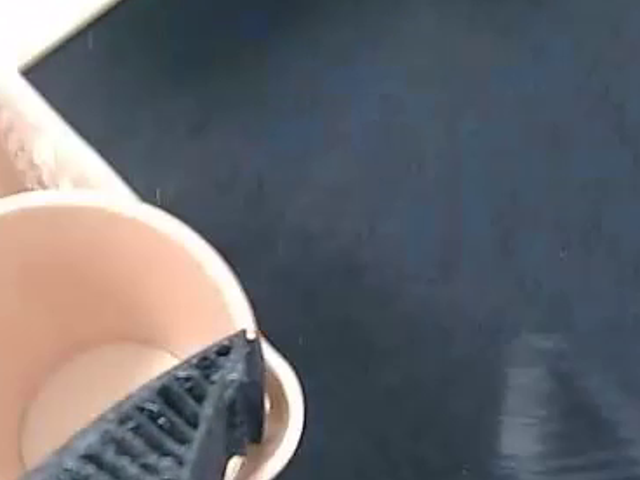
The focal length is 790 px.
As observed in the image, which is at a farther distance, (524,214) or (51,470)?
(524,214)

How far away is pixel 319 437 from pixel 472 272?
103 mm

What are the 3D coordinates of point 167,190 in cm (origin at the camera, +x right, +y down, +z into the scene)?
(-6.9, -2.3, 35.7)

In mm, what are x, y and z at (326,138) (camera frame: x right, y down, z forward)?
(3, -49, 375)

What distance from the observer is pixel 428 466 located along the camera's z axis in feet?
1.112

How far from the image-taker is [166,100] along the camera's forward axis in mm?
369

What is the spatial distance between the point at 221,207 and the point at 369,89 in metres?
0.095

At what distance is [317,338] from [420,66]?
147 millimetres

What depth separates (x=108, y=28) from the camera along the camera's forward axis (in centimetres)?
37.6

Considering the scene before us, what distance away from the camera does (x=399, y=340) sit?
0.352m

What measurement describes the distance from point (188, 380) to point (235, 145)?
0.260 m

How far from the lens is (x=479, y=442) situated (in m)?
0.345

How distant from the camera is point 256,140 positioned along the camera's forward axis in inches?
14.57

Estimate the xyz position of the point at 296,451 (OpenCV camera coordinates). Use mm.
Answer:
(-10, 88, 332)

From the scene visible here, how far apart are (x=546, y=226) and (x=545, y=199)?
0.046 feet

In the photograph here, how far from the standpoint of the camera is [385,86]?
387mm

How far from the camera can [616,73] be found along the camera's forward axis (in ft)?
1.337

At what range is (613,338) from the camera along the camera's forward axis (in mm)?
367

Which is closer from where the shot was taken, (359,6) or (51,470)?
(51,470)

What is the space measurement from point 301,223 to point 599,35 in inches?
7.49
